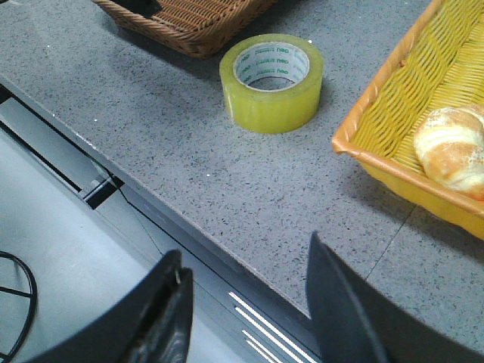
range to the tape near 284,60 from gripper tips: 362 millimeters.
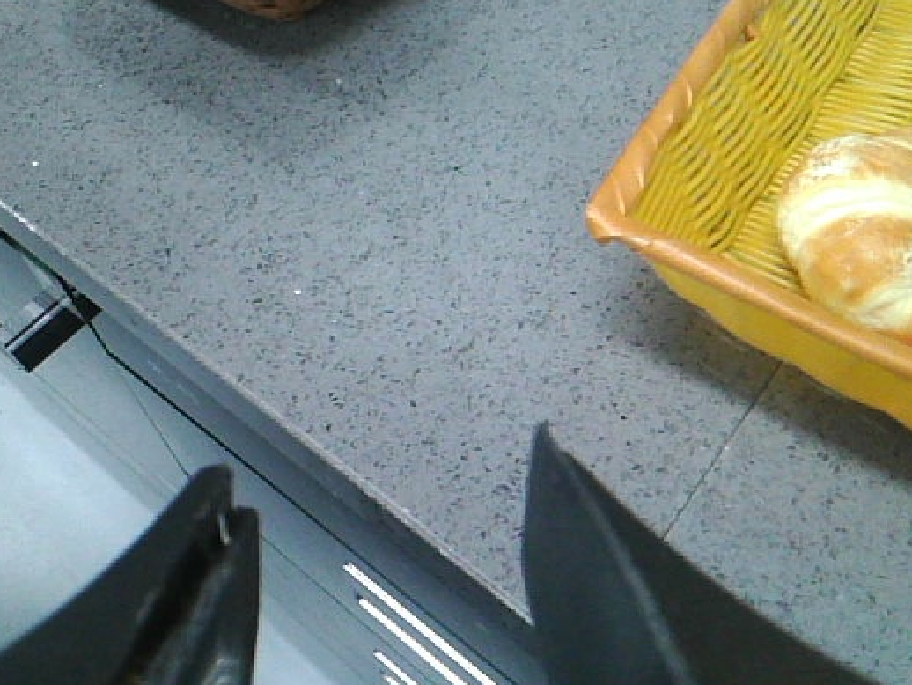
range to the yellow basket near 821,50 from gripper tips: 385 millimeters.
